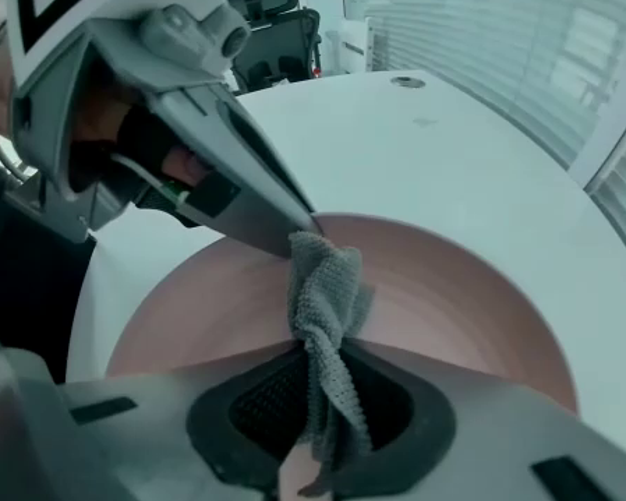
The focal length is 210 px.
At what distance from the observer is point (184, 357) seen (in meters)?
0.12

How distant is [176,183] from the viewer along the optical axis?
0.246 ft

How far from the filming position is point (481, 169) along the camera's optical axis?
167mm

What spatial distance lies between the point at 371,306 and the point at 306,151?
18.0 centimetres

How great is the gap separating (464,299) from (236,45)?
0.18 metres

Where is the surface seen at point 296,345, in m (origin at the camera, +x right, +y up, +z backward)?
(-0.008, -0.045, -0.097)

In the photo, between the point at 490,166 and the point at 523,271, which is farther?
the point at 490,166

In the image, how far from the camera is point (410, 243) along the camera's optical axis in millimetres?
108

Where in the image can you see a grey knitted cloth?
(328,286)

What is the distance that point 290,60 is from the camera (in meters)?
0.78

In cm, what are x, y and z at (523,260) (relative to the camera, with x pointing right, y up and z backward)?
(15.8, -1.1, -11.7)

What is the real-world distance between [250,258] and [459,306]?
126 mm

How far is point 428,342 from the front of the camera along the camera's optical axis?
10.5 cm

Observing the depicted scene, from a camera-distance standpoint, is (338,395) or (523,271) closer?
(338,395)

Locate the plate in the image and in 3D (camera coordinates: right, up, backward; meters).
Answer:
(456, 302), at (0.078, -0.030, -0.101)

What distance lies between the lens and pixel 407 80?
30.5cm

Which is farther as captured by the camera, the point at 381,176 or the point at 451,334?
the point at 381,176

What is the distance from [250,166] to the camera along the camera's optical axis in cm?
8.1

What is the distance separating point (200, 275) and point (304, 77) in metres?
1.17
